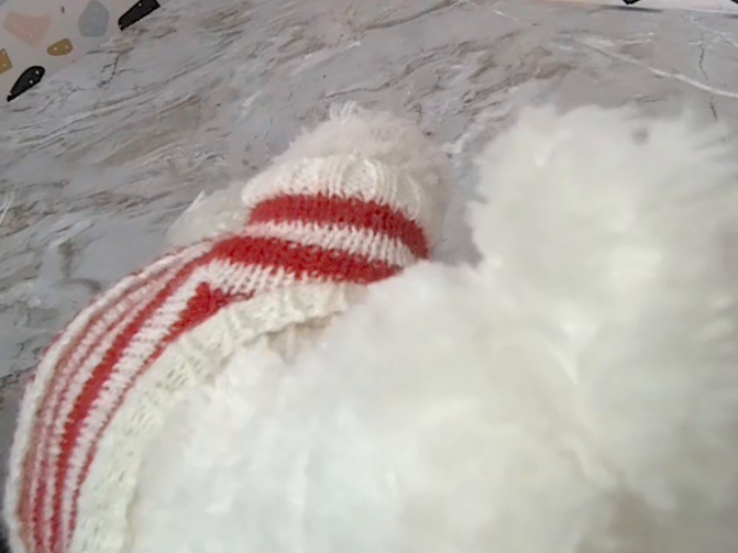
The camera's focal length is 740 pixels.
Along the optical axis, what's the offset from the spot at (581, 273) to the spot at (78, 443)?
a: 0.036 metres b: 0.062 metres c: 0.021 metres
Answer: b
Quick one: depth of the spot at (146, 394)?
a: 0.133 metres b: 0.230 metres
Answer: a
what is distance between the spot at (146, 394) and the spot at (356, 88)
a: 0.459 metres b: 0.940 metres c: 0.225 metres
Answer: a
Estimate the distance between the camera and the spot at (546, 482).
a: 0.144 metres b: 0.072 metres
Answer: b
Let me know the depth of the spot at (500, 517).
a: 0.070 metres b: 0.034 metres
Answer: a
